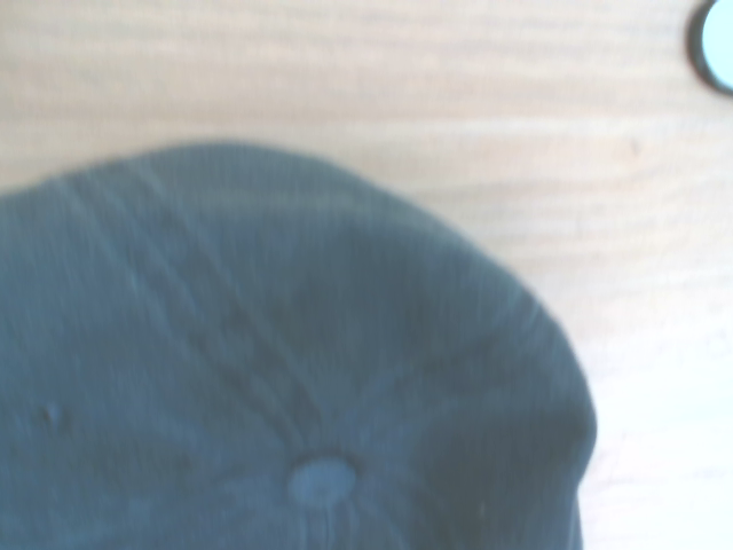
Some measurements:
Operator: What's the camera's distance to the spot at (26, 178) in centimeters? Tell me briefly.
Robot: Looks like 18.1 cm.
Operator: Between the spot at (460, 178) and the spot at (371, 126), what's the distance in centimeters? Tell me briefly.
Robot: My estimate is 3.0 cm.
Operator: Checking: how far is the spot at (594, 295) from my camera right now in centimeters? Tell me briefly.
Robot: Close to 20.7 cm.
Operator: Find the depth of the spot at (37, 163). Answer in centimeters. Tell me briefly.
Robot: The spot at (37, 163) sits about 18.1 cm away.
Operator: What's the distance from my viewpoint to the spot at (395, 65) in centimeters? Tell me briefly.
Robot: Somewhere near 19.6 cm.
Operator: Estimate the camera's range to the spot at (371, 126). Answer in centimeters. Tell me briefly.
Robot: Roughly 19.6 cm.
